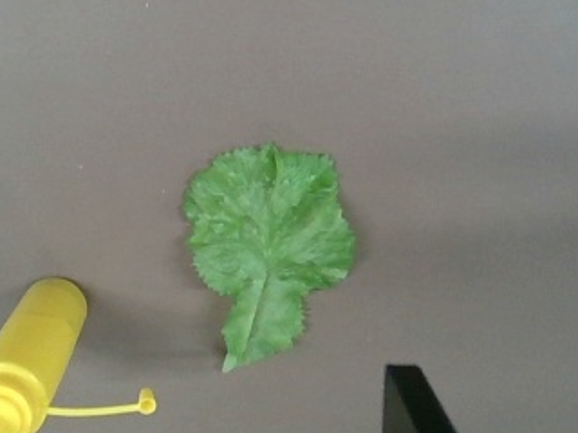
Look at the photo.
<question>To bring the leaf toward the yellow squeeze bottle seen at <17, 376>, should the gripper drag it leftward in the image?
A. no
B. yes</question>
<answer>B</answer>
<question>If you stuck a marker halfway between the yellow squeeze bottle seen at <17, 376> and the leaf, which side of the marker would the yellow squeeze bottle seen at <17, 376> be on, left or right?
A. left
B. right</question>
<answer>A</answer>
